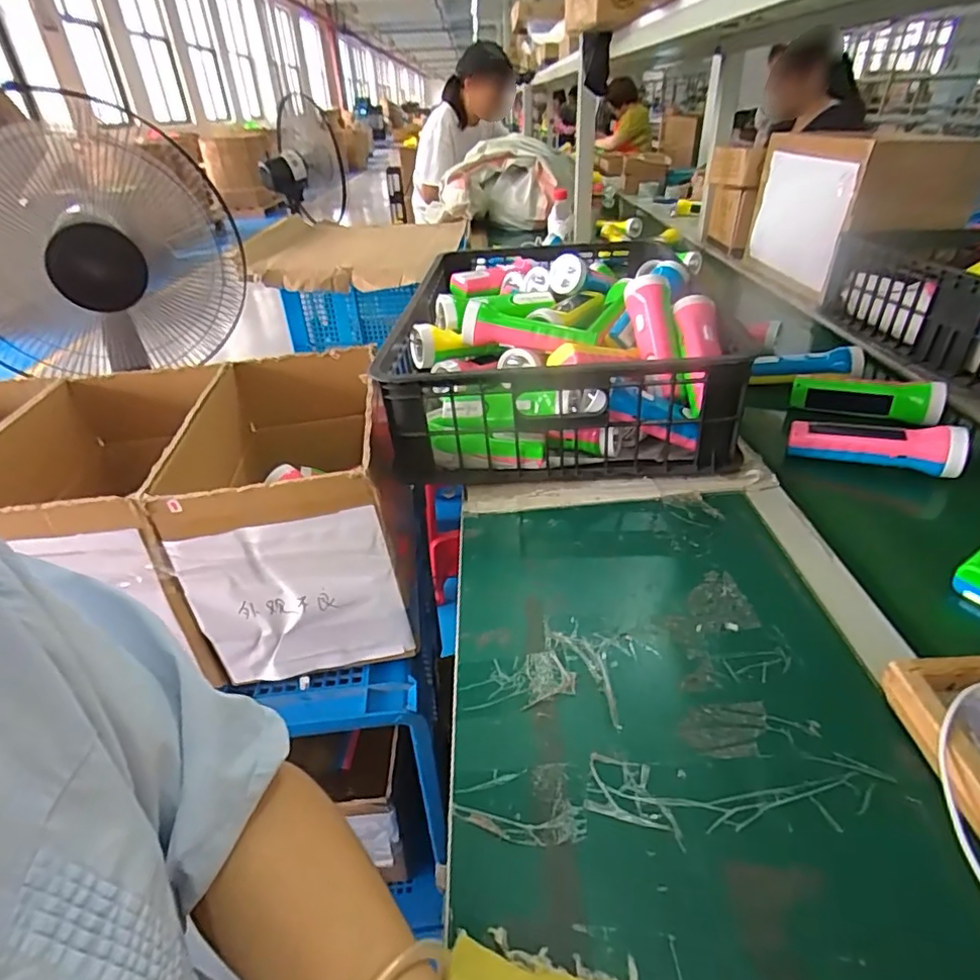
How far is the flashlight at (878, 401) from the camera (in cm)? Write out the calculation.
Endpoints: (789, 398), (946, 404)
Physical size ~ 20.0 cm
Size in pixels = sqrt((946 - 789)**2 + (404 - 398)**2) = 157 px
Focal length ~ 570 px
Depth = focal length * physical size / size in pixels = 570 * 20.0 / 157 = 72.6 cm
